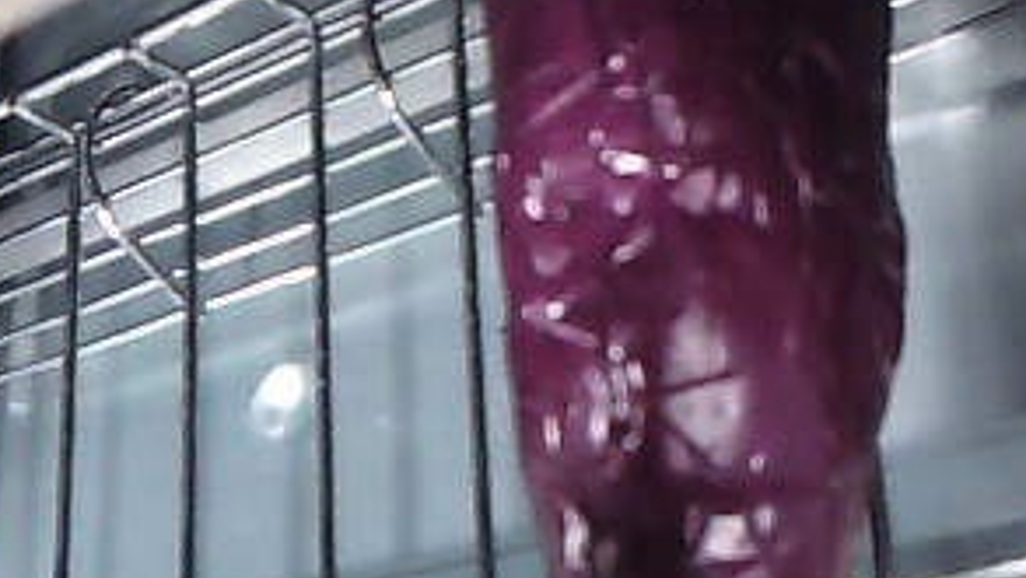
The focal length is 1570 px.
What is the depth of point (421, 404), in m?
0.257
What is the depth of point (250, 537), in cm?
27.6
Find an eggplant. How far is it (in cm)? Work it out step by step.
Location: (702, 355)
Endpoints: (517, 405), (891, 391)
Apparent size = √((891 - 517)² + (405 - 391)²) = 374 px
Physical size ≈ 2.7 cm
Distance from the camera = focal length × physical size / apparent size = 1570 × 2.7 / 374 = 11.3 cm
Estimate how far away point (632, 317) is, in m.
0.106
